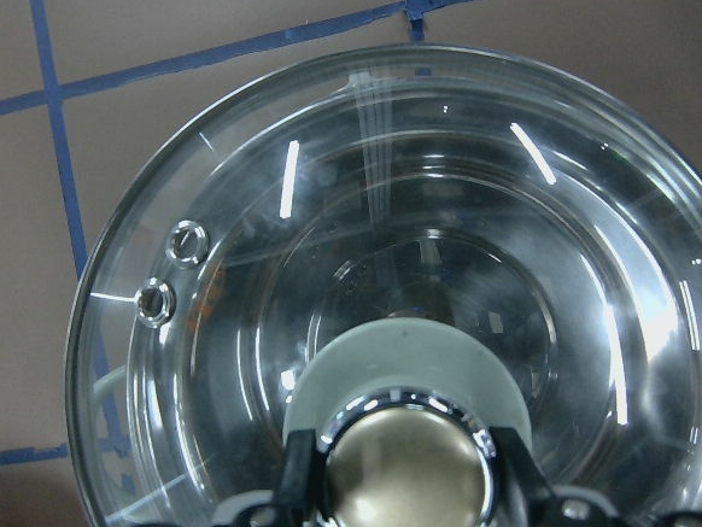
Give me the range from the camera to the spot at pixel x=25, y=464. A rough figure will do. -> 39 cm
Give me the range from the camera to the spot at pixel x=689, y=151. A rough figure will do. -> 31 cm
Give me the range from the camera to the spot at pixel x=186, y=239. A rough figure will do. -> 22 cm
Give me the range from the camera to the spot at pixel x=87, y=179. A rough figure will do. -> 37 cm
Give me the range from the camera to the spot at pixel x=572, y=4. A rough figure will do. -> 32 cm
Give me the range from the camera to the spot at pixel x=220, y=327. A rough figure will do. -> 23 cm
